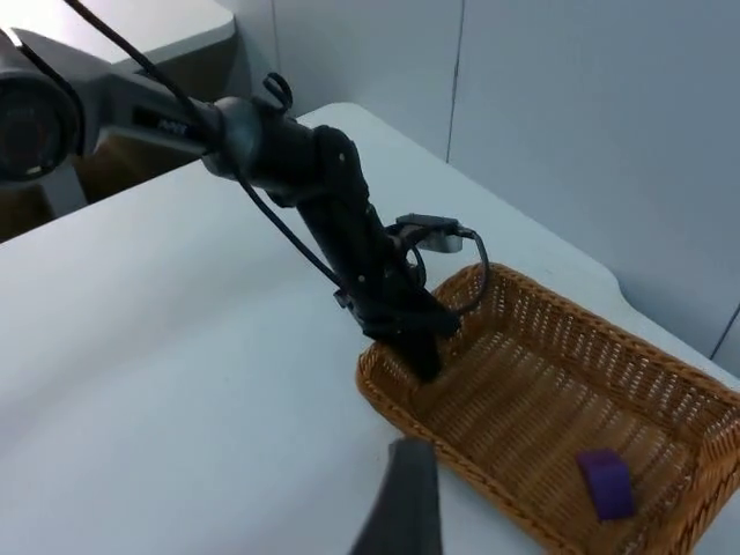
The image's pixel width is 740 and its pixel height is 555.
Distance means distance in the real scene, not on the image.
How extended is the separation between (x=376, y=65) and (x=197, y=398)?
1.818ft

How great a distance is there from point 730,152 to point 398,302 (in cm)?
32.6

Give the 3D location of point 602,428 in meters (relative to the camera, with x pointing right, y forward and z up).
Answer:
(0.216, 0.654, -0.121)

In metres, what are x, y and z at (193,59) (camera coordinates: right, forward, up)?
(-0.314, 1.276, 0.429)

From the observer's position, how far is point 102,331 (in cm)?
74.3

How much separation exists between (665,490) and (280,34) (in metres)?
0.900

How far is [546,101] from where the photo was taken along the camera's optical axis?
77.9 cm

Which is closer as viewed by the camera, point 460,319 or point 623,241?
point 460,319

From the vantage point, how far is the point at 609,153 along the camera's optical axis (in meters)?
0.743

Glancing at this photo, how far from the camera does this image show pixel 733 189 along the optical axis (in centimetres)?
64.9

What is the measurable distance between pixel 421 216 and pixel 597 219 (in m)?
0.254

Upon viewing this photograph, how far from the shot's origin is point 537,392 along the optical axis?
2.238ft

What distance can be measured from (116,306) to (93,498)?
0.755 feet

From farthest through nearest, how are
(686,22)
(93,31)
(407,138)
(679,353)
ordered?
(93,31), (407,138), (679,353), (686,22)

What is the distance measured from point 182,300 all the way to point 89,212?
0.676 feet

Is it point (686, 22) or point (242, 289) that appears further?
point (242, 289)

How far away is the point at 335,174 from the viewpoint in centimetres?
54.5

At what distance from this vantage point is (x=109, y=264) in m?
0.816

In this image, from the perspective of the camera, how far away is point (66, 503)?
1.989ft

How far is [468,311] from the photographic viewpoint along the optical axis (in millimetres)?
681

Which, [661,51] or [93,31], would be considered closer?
[661,51]

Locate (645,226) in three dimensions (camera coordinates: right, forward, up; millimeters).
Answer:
(293, 751, 76)

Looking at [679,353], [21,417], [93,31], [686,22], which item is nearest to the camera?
[686,22]
